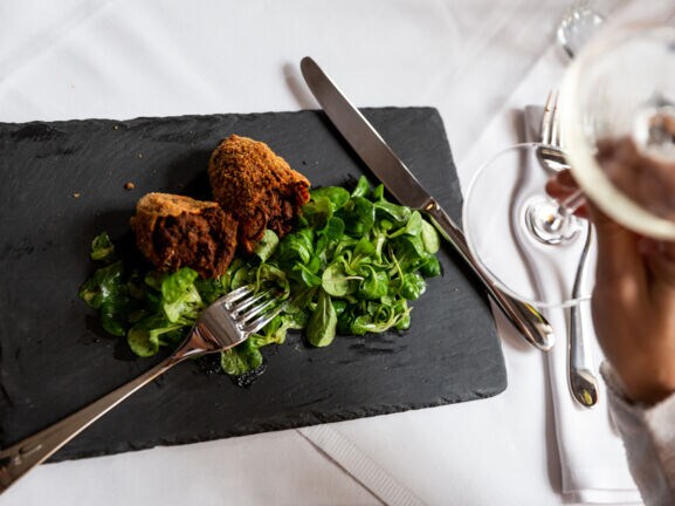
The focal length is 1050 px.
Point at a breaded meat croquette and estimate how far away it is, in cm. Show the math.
Location: (256, 187)
Edge pixels: (222, 141), (287, 232)
Size in the image = sqrt((287 - 222)**2 + (232 - 141)**2) = 112 px
Physical size ~ 6.3 cm
Distance = focal length * physical size / size in the image = 1050 * 6.3 / 112 = 59.1 cm
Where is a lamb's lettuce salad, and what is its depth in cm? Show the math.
Location: (304, 268)
Edge pixels: (101, 314), (438, 247)
Size in the image = sqrt((438 - 101)**2 + (314 - 247)**2) = 344 px
Physical size ~ 19.7 cm
Distance = focal length * physical size / size in the image = 1050 * 19.7 / 344 = 60.1 cm
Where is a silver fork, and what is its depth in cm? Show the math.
Location: (577, 330)
Edge pixels: (549, 94), (586, 405)
Size in the image = sqrt((586 - 549)**2 + (405 - 94)**2) = 313 px
Physical size ~ 19.4 cm
Distance = focal length * physical size / size in the image = 1050 * 19.4 / 313 = 65.1 cm
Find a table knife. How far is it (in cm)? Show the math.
Location: (415, 195)
Edge pixels: (301, 61), (549, 349)
Size in the image = sqrt((549 - 301)**2 + (349 - 61)**2) = 380 px
Physical size ~ 23.5 cm
Distance = focal length * physical size / size in the image = 1050 * 23.5 / 380 = 64.9 cm
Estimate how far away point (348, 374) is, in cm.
61.6
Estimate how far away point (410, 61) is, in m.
0.70
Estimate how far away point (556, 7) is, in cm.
72.9
